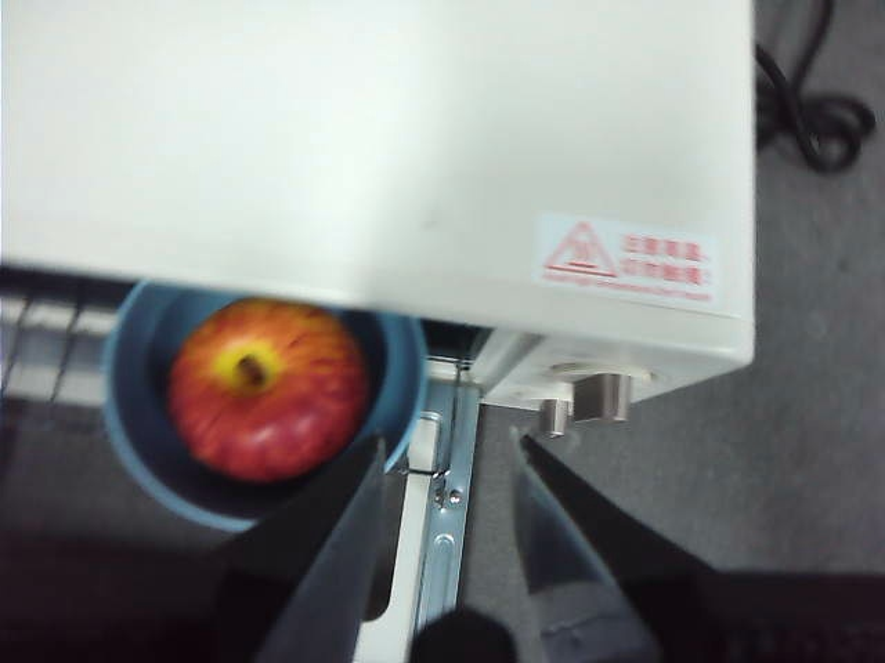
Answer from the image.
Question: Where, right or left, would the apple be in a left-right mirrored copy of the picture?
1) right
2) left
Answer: 1

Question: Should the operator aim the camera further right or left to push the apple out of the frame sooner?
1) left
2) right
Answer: 2

